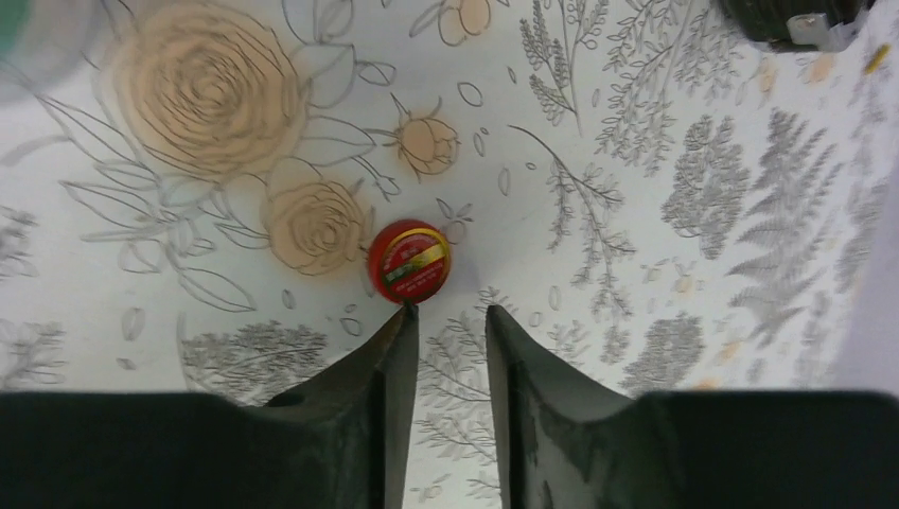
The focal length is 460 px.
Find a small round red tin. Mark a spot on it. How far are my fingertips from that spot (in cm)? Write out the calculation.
Where the fingertips would meet: pixel (451, 316), depth: about 14.9 cm
Small round red tin: pixel (409, 262), depth: about 14.0 cm
Ahead = object depth - fingertip depth = 14.0 - 14.9 = -0.9 cm
Right of the fingertips: about -1.3 cm
Down from the fingertips: about -1.7 cm
Distance = sqrt(ahead^2 + right^2 + down^2) = sqrt((-0.9)^2 + (-1.3)^2 + (-1.7)^2) = 2.3 cm
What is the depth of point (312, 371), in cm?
14.2
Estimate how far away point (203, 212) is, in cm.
11.2
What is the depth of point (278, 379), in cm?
13.7
